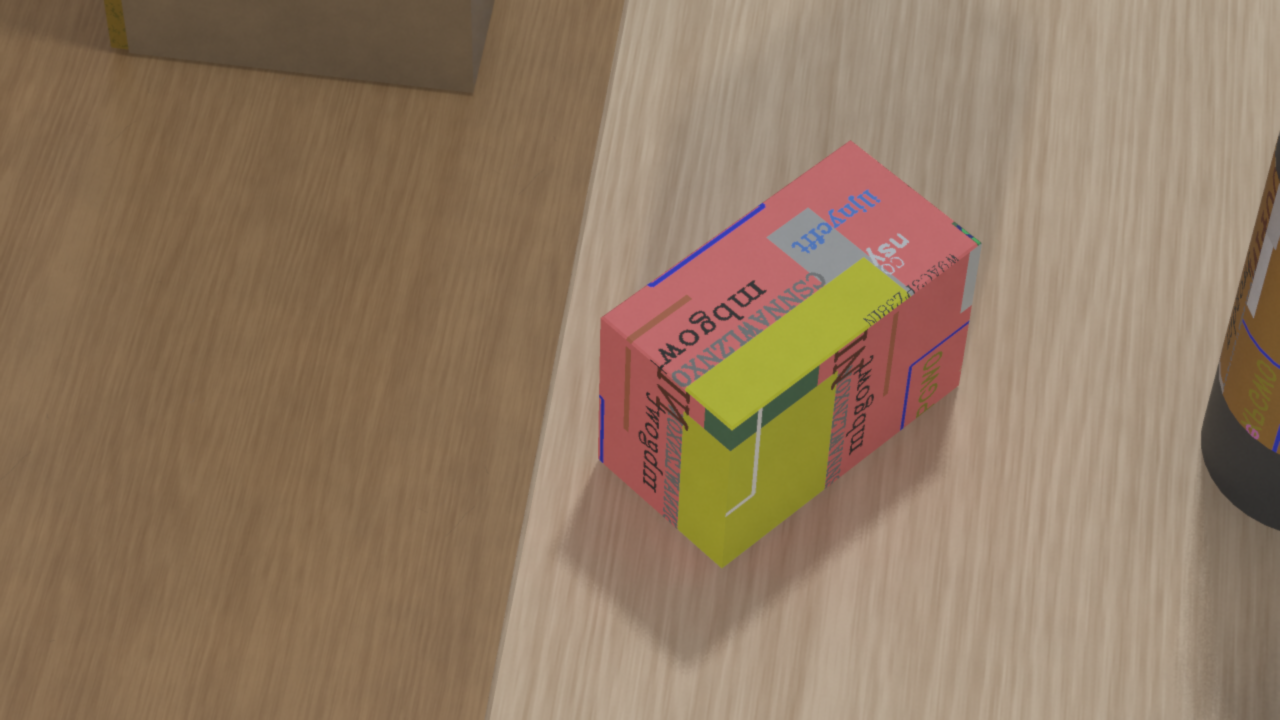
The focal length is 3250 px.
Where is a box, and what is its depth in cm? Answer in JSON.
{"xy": [784, 351], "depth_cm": 106.7}
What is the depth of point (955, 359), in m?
1.144
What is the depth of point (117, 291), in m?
2.340
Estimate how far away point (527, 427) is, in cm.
227.3
